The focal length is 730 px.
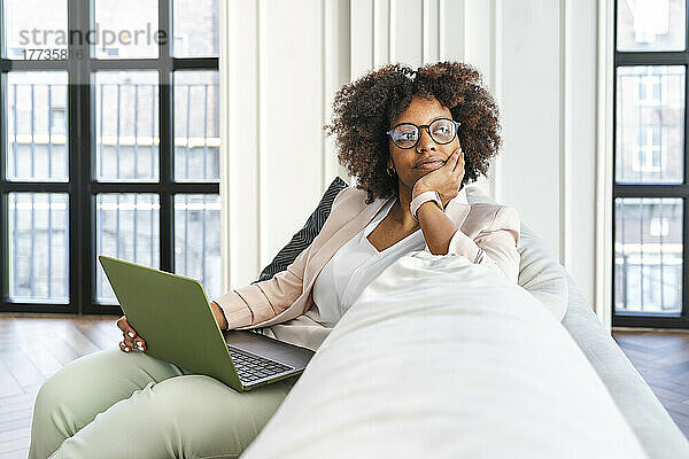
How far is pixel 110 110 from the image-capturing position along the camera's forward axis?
4590 millimetres

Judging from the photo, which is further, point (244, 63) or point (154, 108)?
point (154, 108)

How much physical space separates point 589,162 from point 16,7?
3636mm

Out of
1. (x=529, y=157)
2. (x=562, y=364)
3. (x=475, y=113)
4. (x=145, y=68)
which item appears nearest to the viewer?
(x=562, y=364)

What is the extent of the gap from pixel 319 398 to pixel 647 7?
4180mm

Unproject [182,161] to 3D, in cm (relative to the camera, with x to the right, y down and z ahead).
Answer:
(-103, -43, 460)

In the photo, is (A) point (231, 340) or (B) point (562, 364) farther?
(A) point (231, 340)

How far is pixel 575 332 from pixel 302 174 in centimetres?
269

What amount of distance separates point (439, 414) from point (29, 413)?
2.75 metres

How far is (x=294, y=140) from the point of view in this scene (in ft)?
12.2

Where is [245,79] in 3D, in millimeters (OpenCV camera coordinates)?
(-513, -773, 3744)

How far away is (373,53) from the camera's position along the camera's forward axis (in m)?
3.58

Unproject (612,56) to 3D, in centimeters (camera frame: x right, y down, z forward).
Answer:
(128, -82, 346)

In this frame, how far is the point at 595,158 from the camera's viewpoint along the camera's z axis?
11.4 ft

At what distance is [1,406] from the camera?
2.85m

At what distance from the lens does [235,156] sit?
376 cm

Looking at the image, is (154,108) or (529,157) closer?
(529,157)

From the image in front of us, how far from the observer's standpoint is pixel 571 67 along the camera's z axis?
3475mm

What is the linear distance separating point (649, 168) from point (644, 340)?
975 mm

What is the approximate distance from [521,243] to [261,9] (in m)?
2.47

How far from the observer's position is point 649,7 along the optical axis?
4.02 meters

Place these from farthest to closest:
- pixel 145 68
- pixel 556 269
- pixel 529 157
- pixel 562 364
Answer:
pixel 145 68 → pixel 529 157 → pixel 556 269 → pixel 562 364

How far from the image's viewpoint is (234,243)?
3.78 m
